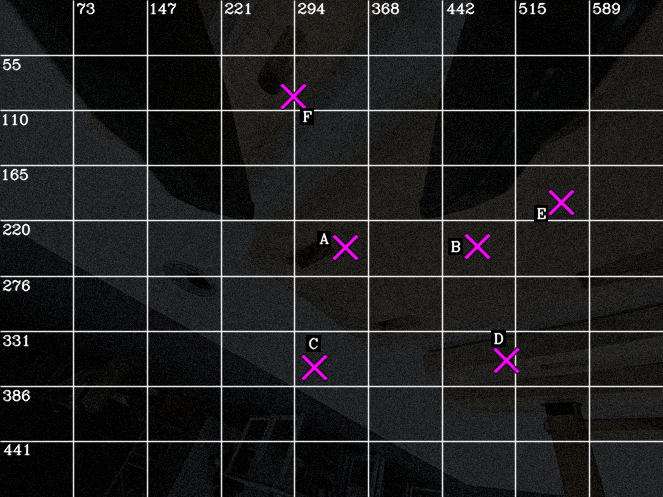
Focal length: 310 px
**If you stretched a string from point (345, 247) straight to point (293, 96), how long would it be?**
9.1 centimetres.

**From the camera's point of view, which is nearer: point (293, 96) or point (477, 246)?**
Point (293, 96).

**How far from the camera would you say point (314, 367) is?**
40.8 centimetres.

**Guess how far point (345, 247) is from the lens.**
18.8 centimetres.

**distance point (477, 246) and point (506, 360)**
13.2 centimetres.

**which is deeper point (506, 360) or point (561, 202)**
Point (506, 360).

